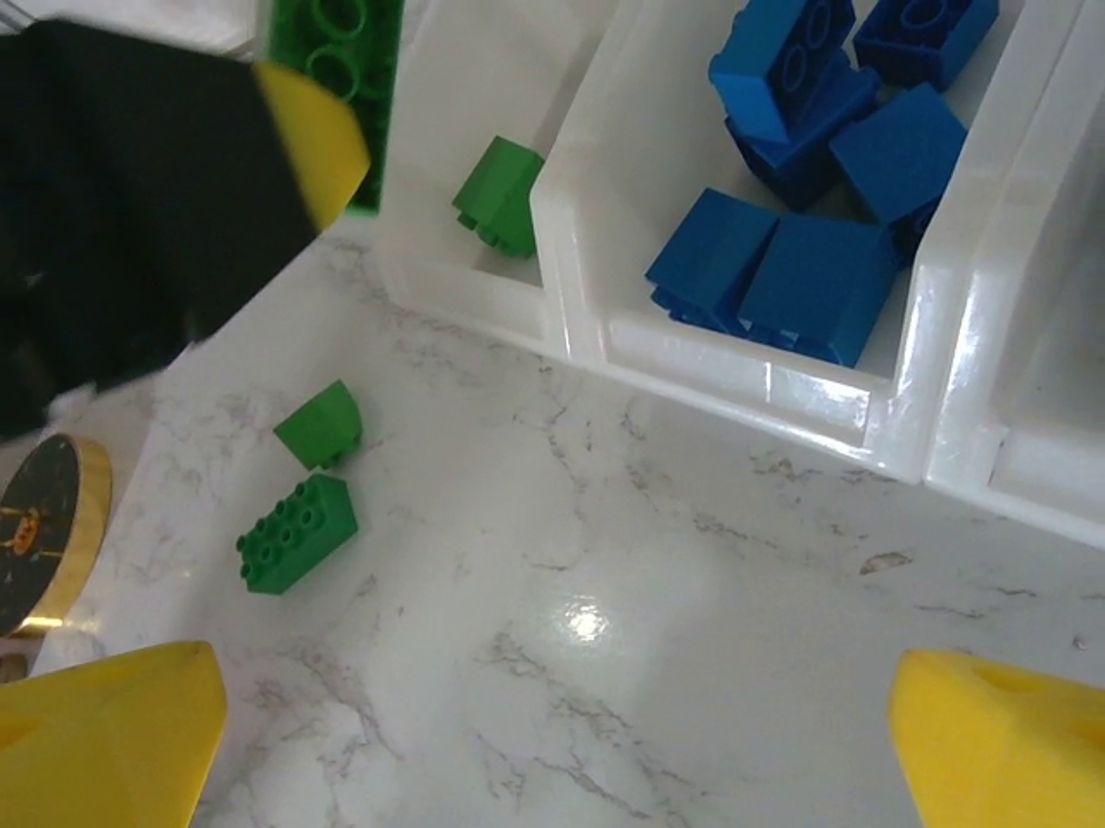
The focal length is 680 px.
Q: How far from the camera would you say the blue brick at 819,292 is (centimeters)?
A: 20.5 cm
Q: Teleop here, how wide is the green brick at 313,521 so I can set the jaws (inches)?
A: 1.4 in
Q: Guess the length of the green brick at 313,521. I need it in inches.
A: 2.7 in
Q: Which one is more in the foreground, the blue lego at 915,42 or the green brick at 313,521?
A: The blue lego
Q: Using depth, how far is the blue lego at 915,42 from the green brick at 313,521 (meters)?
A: 0.308 m
